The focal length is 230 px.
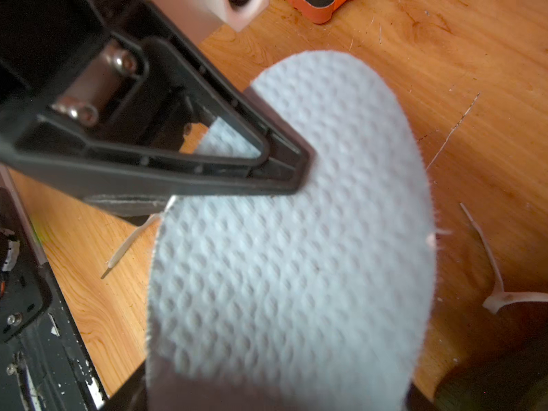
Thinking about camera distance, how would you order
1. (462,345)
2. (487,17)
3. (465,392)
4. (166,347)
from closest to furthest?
(166,347) < (465,392) < (462,345) < (487,17)

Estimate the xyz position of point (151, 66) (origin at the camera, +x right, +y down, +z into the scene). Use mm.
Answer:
(-42, -44, 76)

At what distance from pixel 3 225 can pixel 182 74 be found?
40.9cm

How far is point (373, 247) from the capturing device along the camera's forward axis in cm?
6.7

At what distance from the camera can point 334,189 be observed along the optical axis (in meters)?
0.072

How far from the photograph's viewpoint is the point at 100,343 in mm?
258

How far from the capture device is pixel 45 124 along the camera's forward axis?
6.7 centimetres

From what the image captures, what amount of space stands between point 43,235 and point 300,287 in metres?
0.395

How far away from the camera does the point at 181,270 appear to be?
2.68 inches

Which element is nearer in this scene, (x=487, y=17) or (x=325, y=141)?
(x=325, y=141)

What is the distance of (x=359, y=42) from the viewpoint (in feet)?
1.018

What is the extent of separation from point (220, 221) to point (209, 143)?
1.13 inches

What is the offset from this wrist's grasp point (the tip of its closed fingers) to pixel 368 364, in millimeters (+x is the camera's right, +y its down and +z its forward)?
(26, -10, -35)

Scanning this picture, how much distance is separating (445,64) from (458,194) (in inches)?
6.17

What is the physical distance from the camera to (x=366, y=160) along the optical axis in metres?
0.073

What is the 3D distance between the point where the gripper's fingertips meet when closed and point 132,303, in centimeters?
24.1

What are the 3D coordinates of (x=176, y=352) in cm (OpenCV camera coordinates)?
(-2.7, 3.7, 6.3)

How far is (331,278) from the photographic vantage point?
66 millimetres

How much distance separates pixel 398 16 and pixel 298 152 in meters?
0.365

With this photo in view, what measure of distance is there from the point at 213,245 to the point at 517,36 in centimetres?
43.1

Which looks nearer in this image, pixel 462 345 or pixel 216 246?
pixel 216 246

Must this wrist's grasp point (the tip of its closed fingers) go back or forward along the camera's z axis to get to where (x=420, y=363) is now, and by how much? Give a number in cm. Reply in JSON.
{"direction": "forward", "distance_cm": 12.2}

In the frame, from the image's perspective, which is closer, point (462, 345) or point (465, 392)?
point (465, 392)

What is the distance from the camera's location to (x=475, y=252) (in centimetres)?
23.4

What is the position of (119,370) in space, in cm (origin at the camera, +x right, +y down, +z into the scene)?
(-16.9, 16.7, 24.9)

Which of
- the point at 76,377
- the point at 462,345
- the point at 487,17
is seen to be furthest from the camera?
the point at 487,17

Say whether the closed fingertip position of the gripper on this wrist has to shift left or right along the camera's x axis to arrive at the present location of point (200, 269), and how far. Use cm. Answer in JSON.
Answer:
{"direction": "left", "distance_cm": 2.0}
